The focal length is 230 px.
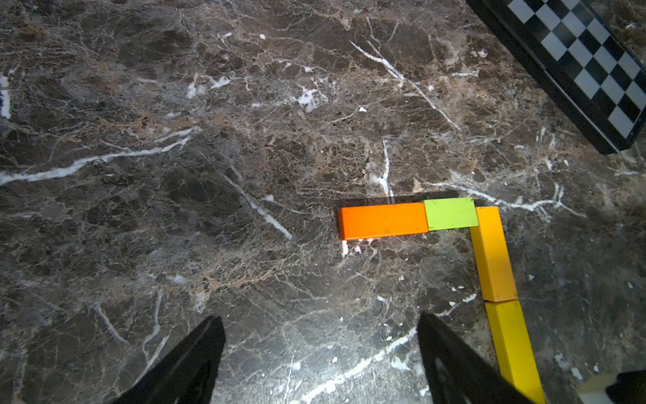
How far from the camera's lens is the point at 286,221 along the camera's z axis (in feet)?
0.71

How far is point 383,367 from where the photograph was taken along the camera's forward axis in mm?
207

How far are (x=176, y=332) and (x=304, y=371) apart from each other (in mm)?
110

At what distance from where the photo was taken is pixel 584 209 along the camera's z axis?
292 mm

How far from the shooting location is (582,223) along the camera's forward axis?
28.6 centimetres

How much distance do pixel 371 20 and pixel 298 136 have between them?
0.18 metres

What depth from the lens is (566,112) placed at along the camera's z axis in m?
0.32

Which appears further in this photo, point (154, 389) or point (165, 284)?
point (165, 284)

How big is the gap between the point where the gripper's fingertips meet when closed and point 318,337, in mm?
126

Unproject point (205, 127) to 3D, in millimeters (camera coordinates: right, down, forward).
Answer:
(-109, -63, 221)

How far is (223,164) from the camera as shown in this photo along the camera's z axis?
217 mm

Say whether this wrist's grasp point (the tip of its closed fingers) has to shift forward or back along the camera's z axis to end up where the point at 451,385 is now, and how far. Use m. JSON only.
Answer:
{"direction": "back", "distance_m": 0.017}

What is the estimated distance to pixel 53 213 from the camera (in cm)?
18.3

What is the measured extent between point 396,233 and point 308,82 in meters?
0.18

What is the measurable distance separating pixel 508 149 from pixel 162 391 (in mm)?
379

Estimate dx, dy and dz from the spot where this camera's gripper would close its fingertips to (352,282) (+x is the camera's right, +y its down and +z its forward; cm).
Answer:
(3.3, 2.7, 12.2)

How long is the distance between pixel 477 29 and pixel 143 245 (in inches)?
18.77

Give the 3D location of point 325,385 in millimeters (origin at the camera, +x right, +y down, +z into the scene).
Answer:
(7, 153, 195)

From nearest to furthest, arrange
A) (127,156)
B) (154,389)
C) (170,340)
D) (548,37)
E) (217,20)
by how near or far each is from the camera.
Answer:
(154,389) → (170,340) → (127,156) → (217,20) → (548,37)

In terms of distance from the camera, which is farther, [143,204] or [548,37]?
[548,37]

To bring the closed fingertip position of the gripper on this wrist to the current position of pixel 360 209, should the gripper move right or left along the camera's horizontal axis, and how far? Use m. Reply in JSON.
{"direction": "right", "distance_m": 0.041}

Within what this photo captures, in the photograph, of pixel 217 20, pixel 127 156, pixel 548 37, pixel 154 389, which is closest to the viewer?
pixel 154 389

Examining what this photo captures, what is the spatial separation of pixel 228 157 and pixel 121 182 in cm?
9.1

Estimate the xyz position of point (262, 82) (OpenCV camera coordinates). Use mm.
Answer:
(-59, -114, 242)

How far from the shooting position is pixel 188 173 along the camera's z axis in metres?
0.21

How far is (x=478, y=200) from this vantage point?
264mm

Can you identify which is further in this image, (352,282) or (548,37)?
(548,37)
